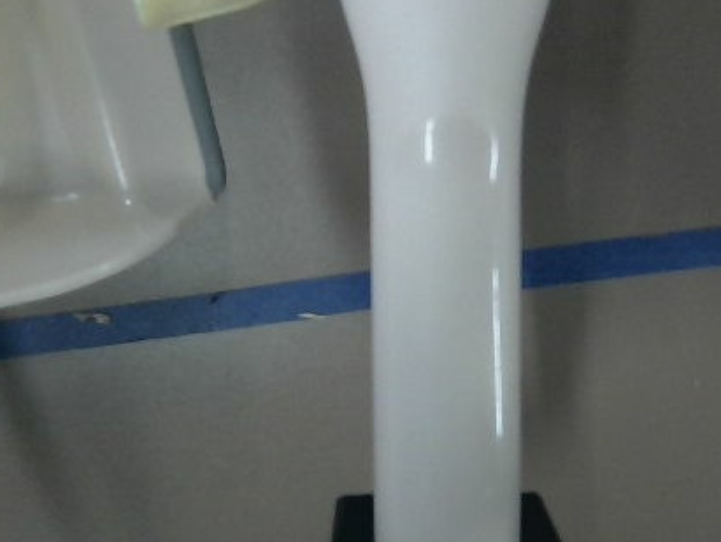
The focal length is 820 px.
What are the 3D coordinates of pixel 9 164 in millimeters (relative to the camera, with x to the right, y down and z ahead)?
(-75, -23, 176)

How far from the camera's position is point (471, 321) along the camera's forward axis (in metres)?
0.122

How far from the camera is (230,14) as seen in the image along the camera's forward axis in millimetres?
167

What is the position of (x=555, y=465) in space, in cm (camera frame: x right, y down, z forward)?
(5.1, 5.1, 21.2)

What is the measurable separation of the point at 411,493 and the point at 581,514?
4.31 inches

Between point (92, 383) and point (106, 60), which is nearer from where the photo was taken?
point (106, 60)

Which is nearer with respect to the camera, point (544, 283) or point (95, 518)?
point (544, 283)

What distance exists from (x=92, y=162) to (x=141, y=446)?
75 millimetres

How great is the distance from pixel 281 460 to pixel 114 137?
0.091 meters

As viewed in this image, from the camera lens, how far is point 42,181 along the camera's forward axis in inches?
6.98

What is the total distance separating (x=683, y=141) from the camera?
0.179 meters

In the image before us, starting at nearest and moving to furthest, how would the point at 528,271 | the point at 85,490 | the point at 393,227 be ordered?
the point at 393,227 < the point at 528,271 < the point at 85,490

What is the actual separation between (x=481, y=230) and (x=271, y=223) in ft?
0.246

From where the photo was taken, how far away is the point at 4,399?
20.2 centimetres

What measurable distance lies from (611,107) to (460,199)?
2.87 inches

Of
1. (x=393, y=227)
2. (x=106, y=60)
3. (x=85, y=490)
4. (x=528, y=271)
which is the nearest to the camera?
(x=393, y=227)

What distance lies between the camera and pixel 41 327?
7.66 inches

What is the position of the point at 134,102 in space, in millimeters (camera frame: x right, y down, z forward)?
(-48, -36, 172)

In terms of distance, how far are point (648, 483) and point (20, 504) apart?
164 mm

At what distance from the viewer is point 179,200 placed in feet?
0.597

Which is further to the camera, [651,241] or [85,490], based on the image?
[85,490]

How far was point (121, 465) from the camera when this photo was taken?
0.689 feet

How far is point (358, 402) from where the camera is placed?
0.669ft
